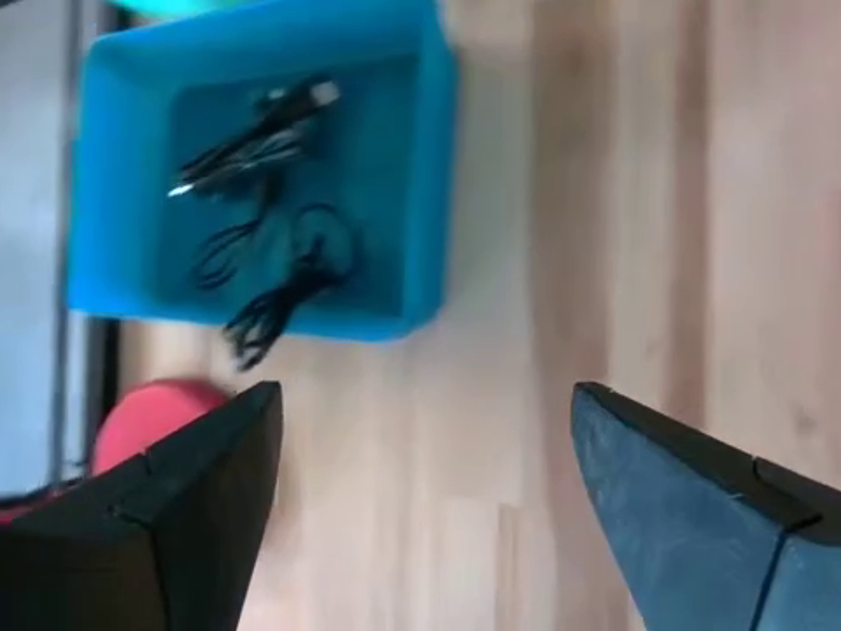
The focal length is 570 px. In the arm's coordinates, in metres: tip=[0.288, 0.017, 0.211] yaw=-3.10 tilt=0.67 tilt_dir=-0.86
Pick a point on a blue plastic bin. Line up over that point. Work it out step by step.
Blue plastic bin: at (179, 76)
Where the gripper would land: (582, 414)
Gap right in the image ≈ -0.259 m
Gap up in the image ≈ 0.244 m
Image right, in the arm's axes = (cos(yaw), sin(yaw)) = (cos(-3.10), sin(-3.10)) = (-0.999, -0.042)
Image up, in the arm's axes = (-sin(yaw), cos(yaw)) = (0.042, -0.999)
Move = gap right · image right + gap up · image up = -0.259 · (-0.999, -0.042) + 0.244 · (0.042, -0.999) = (0.269, -0.233) m
New position = tip + move = (0.288, 0.017) + (0.269, -0.233) = (0.557, -0.216) m
Length of the move = √(0.269² + (-0.233)²) = 0.356 m
Lined up already (within 0.02 m)? 0.356 ≥ 0.02, so no
